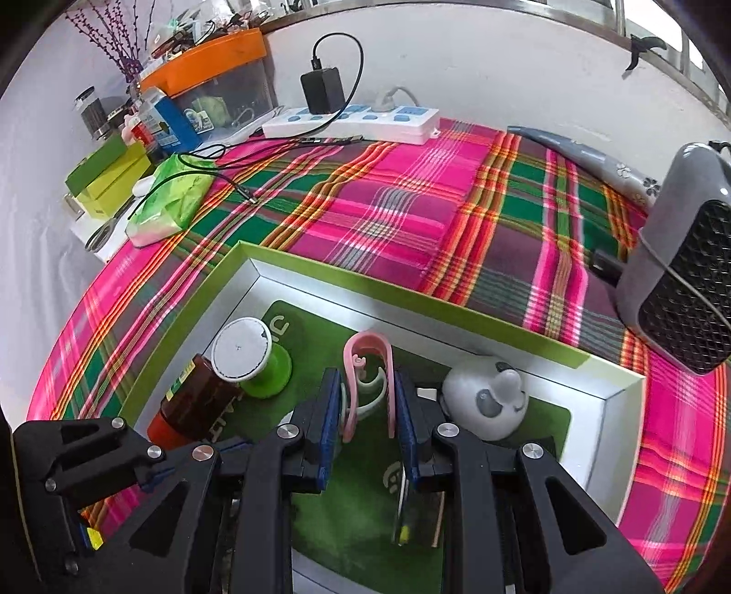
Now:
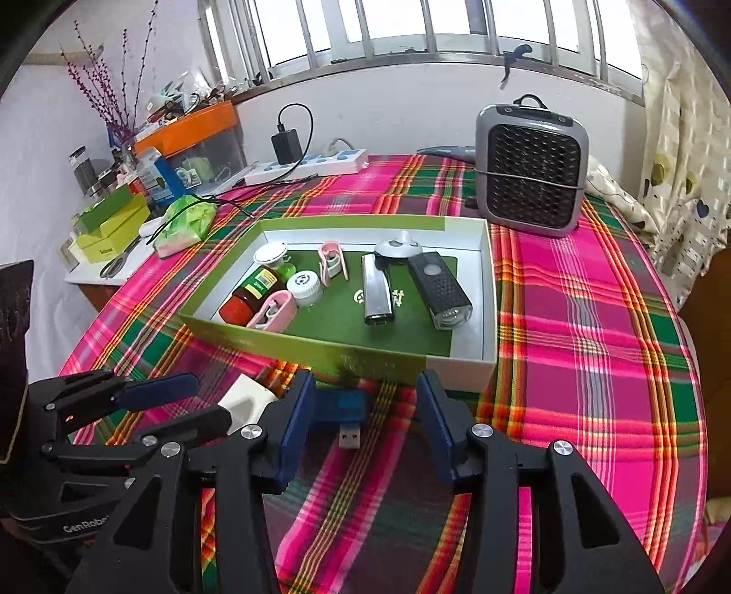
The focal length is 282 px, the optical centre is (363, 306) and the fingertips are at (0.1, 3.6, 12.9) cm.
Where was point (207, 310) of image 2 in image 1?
[152, 407]
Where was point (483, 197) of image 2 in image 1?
[639, 294]
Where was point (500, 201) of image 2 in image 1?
[656, 307]
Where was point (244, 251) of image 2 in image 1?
[217, 295]
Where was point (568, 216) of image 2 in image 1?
[715, 362]
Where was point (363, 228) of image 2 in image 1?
[430, 318]
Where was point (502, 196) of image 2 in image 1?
[664, 302]
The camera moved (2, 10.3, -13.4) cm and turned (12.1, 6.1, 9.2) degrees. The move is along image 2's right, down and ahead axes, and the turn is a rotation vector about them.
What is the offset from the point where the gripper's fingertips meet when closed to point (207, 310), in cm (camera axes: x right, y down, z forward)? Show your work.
Same point in image 1: (152, 407)
Lens distortion: too large to triangulate
Depth ≈ 23.3 cm
Right of the camera ≈ -14.6 cm
Down from the camera ≈ 0.3 cm
From the fingertips = (right, down, depth) - fingertips = (-14.6, 0.3, 23.3) - (0.1, 3.6, 12.9) = (-14.7, -3.3, 10.4) cm
Between the fingers? no
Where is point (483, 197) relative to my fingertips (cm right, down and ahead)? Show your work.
Same point in image 1: (639, 294)
Lens distortion: large, but it has little effect on this depth
Without the rotation = (639, 294) rotated by (-12.1, -6.1, -9.2) degrees = (585, 314)
Disparity in y = 314 - 197 = 117 px
Pixels from centre = 314 - 306 = 8 px
Depth = (focal length · move down - pixels from centre · move ahead) / disparity = (282 · 10.3 - 8 · (-13.4)) / 117 = (2904.6 - (-107.2)) / 117 = 3011.8 / 117 = 25.7 cm
Right of the camera ≈ 12.3 cm
Down from the camera ≈ -11.4 cm
From the fingertips = (right, down, depth) - fingertips = (12.3, -11.4, 25.7) - (0.1, 3.6, 12.9) = (12.2, -15.0, 12.8) cm
Between the fingers? no
